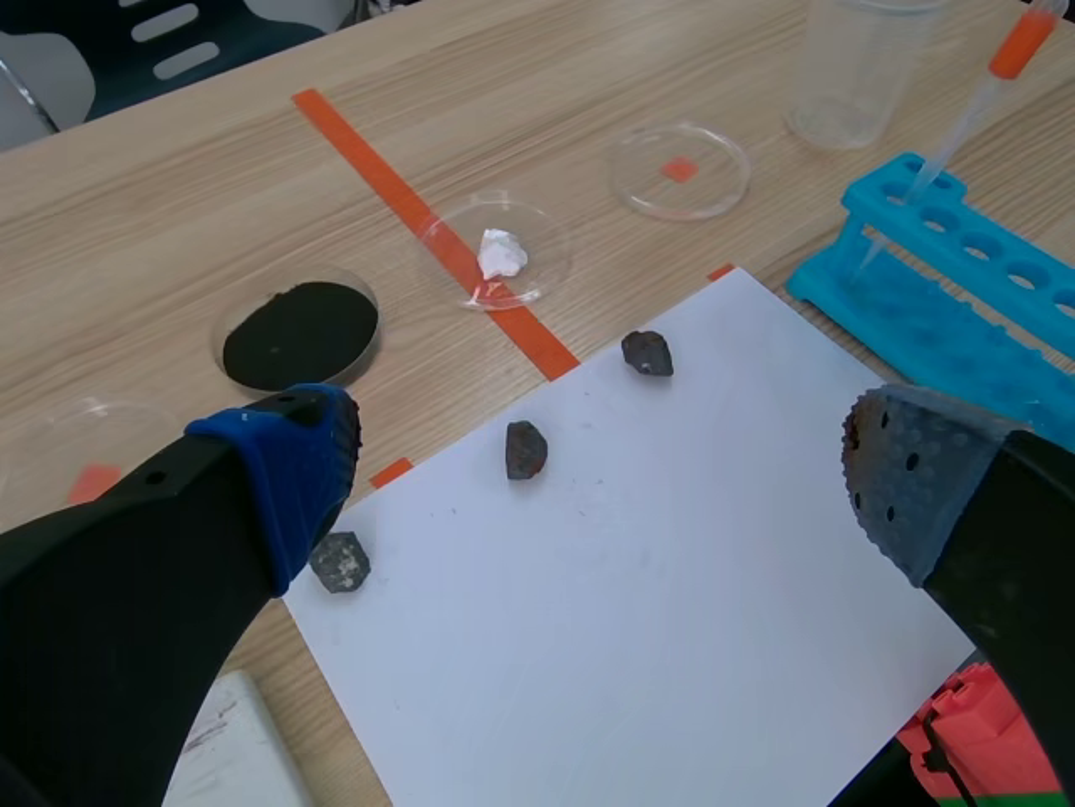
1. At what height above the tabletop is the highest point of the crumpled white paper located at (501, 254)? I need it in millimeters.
16 millimetres
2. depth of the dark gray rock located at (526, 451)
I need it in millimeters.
296 millimetres
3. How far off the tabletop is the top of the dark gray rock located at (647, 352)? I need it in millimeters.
20 millimetres
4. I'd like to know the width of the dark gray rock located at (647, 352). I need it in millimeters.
23 millimetres
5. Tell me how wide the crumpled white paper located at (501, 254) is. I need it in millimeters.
27 millimetres
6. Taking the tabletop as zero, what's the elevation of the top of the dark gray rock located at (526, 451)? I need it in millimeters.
18 millimetres
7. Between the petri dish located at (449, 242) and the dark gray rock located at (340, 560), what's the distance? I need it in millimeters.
207 millimetres
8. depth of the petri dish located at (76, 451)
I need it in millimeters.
317 millimetres
